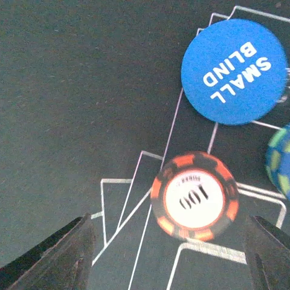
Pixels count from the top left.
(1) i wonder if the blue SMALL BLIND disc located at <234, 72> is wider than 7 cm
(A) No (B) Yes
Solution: A
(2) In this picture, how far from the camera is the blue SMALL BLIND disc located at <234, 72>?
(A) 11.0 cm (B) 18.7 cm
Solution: A
